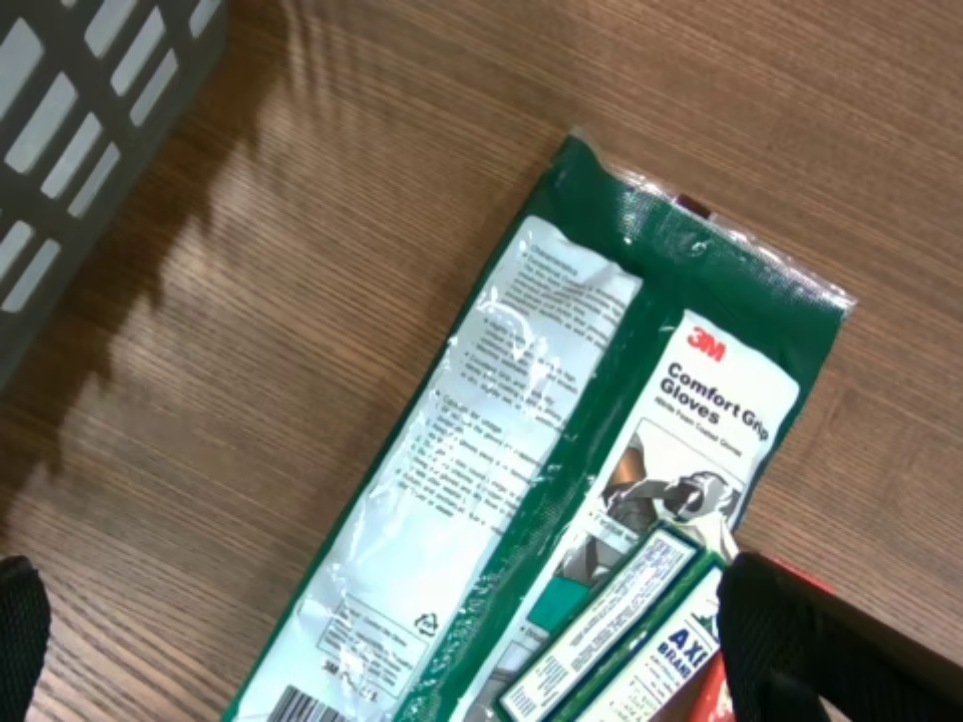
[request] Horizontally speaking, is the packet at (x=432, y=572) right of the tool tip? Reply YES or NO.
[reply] YES
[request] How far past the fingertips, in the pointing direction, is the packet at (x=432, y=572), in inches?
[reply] Close to 4.1 inches.
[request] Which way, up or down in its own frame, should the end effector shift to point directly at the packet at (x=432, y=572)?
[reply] Move the gripper down.
